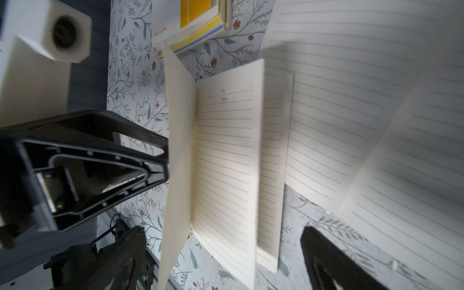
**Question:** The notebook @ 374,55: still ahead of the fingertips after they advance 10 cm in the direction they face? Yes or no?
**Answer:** no

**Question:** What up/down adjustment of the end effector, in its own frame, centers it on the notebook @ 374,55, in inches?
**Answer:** up by 3.4 in

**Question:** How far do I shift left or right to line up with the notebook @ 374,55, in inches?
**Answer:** right by 4.8 in

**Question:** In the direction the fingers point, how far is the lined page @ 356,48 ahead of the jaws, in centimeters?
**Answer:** about 9.6 cm

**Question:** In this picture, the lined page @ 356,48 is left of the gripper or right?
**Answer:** right

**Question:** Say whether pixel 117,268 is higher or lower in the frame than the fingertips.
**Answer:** lower

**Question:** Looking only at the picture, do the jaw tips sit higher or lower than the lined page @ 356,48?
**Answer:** lower

